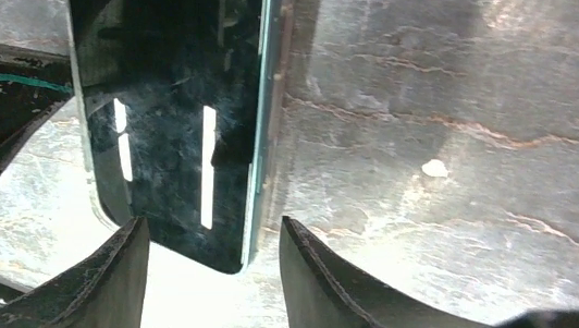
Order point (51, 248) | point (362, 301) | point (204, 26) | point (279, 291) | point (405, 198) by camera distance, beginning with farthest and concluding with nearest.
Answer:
point (51, 248) → point (279, 291) → point (405, 198) → point (204, 26) → point (362, 301)

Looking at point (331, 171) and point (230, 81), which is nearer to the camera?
point (230, 81)

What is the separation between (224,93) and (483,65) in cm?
7.4

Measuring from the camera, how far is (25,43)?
17.1cm

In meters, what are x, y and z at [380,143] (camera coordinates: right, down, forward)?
(0.028, -0.007, 0.157)

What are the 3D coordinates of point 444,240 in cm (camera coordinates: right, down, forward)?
(5.2, 2.6, 16.8)

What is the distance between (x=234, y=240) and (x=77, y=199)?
0.085 meters

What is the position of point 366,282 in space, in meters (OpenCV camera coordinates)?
(0.015, 0.023, 0.095)

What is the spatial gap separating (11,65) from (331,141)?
107mm

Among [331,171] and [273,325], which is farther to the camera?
[273,325]

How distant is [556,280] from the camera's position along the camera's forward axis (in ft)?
0.544

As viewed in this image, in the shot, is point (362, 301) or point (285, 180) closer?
point (362, 301)

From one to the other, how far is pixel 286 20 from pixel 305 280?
0.081m

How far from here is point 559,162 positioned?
147mm

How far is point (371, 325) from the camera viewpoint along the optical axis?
7.0 cm

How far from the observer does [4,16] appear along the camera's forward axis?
0.549ft

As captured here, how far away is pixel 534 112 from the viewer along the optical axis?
14.1cm

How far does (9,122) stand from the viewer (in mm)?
143

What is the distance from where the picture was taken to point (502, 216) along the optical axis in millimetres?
159

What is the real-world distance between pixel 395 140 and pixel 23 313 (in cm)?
11.8

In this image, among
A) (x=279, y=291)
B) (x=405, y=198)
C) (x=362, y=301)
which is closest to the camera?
(x=362, y=301)

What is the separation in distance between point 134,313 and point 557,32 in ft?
0.419

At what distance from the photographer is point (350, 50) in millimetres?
144
